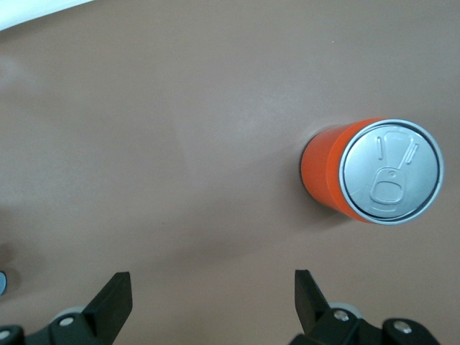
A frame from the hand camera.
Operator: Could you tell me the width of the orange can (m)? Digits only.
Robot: 0.162
